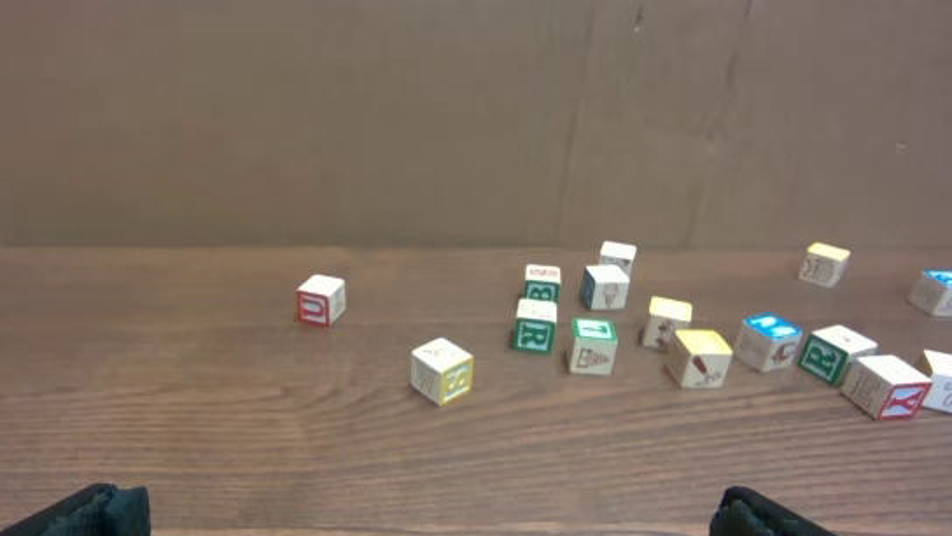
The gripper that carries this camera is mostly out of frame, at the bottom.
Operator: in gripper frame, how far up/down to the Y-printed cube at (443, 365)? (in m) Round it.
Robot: Down 0.12 meters.
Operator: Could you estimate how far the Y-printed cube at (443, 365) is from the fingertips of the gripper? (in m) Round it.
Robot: 0.28 meters.
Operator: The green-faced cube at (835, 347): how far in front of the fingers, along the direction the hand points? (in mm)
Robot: 281 millimeters.
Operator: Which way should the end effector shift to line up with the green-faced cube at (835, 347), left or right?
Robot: Right.
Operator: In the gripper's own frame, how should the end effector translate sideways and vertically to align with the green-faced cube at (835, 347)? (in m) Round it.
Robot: Right 0.30 meters / down 0.12 meters.
